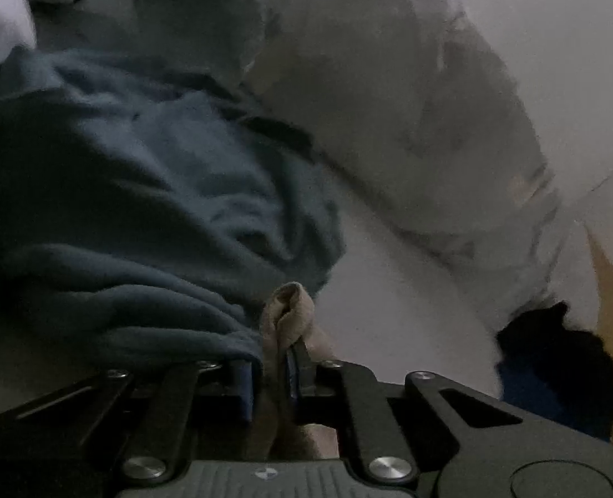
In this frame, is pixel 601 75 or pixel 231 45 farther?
pixel 601 75

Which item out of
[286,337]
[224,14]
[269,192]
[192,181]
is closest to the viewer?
[286,337]

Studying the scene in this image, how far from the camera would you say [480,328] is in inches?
29.16

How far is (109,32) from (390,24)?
32.8cm

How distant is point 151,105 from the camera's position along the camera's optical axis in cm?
19.9

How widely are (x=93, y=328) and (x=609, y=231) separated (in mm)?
1629

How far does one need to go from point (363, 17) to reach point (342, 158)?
0.174m

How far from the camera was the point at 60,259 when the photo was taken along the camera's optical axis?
0.112 metres

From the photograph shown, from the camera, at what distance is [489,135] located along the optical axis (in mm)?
588

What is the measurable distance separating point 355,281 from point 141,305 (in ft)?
0.960

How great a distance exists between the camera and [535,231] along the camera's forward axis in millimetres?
772

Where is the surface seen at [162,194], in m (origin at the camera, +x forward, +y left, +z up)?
(0.137, 0.050, 0.019)

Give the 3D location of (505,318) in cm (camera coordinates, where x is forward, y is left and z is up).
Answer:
(79.1, -41.7, -14.2)

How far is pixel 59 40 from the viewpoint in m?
0.218

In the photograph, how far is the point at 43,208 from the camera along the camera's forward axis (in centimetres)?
11.6

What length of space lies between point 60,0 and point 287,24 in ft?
0.776

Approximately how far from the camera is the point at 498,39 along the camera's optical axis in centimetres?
104.1

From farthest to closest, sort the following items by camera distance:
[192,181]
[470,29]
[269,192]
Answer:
[470,29] → [269,192] → [192,181]

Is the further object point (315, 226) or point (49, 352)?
point (315, 226)

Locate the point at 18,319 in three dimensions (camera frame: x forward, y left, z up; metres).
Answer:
(0.129, 0.109, -0.027)

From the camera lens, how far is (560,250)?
825mm

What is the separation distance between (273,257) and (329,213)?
7.4 cm
